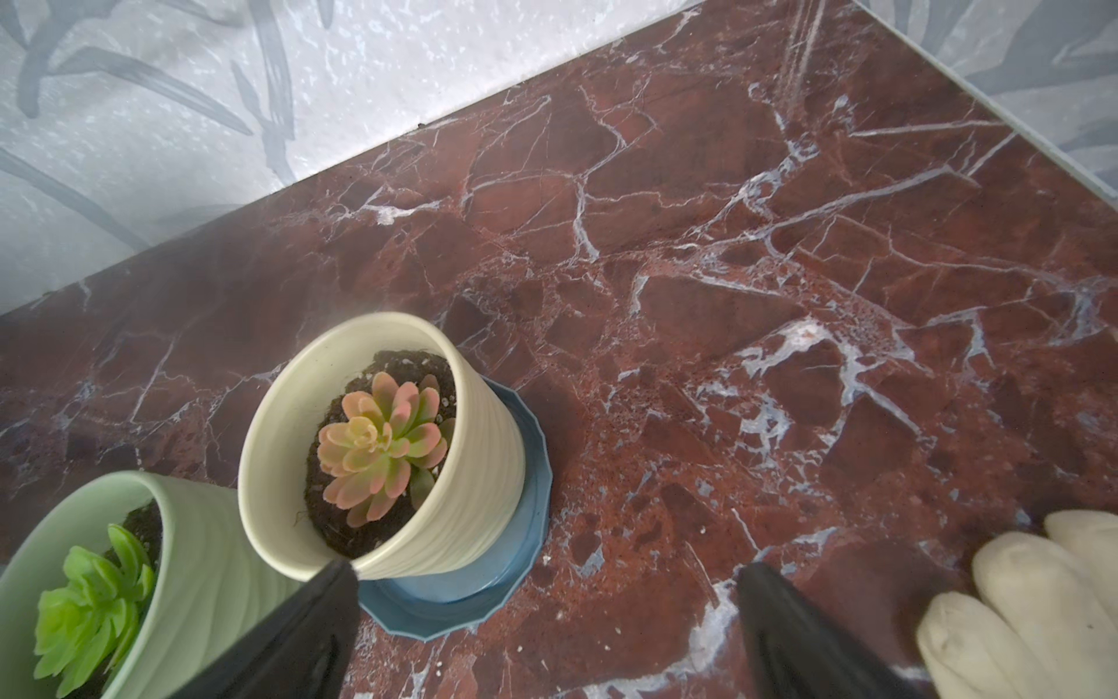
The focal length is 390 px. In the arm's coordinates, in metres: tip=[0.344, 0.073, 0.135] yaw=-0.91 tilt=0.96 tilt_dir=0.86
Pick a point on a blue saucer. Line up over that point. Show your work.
Blue saucer: pixel (421, 607)
Where the gripper would land: (613, 571)
Error right in the picture ≈ -0.105 m
Error up in the picture ≈ -0.017 m
Picture right, in the arm's axes = (cos(yaw), sin(yaw)) = (cos(-0.91), sin(-0.91)) = (0.614, -0.790)
Picture up, in the arm's axes = (-sin(yaw), cos(yaw)) = (0.790, 0.614)
Move = error right × picture right + error up × picture up = -0.105 × (0.614, -0.790) + (-0.017) × (0.790, 0.614) = (-0.078, 0.073) m
Goal = tip + move = (0.344, 0.073) + (-0.078, 0.073) = (0.266, 0.146) m
Length of the move = √((-0.078)² + 0.073²) = 0.107 m
Lined up before moving (within 0.02 m)? 0.107 ≥ 0.02, so no
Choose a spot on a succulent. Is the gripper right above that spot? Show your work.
Succulent: pixel (382, 452)
Where the gripper would land: (613, 571)
Error right in the picture ≈ -0.083 m
Error up in the picture ≈ 0.042 m
Picture right, in the arm's axes = (cos(yaw), sin(yaw)) = (cos(-0.91), sin(-0.91)) = (0.614, -0.790)
Picture up, in the arm's axes = (-sin(yaw), cos(yaw)) = (0.790, 0.614)
Move = error right × picture right + error up × picture up = -0.083 × (0.614, -0.790) + 0.042 × (0.790, 0.614) = (-0.018, 0.091) m
Goal = tip + move = (0.344, 0.073) + (-0.018, 0.091) = (0.326, 0.164) m
Length of the move = √((-0.018)² + 0.091²) = 0.093 m
Lined up (within 0.02 m)? 0.093 ≥ 0.02, so no
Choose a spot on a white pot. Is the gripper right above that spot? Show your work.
White pot: pixel (463, 515)
Where the gripper would land: (613, 571)
Error right in the picture ≈ -0.050 m
Error up in the picture ≈ 0.019 m
Picture right, in the arm's axes = (cos(yaw), sin(yaw)) = (cos(-0.91), sin(-0.91)) = (0.614, -0.790)
Picture up, in the arm's axes = (-sin(yaw), cos(yaw)) = (0.790, 0.614)
Move = error right × picture right + error up × picture up = -0.050 × (0.614, -0.790) + 0.019 × (0.790, 0.614) = (-0.016, 0.051) m
Goal = tip + move = (0.344, 0.073) + (-0.016, 0.051) = (0.328, 0.124) m
Length of the move = √((-0.016)² + 0.051²) = 0.053 m
Lined up (within 0.02 m)? 0.053 ≥ 0.02, so no
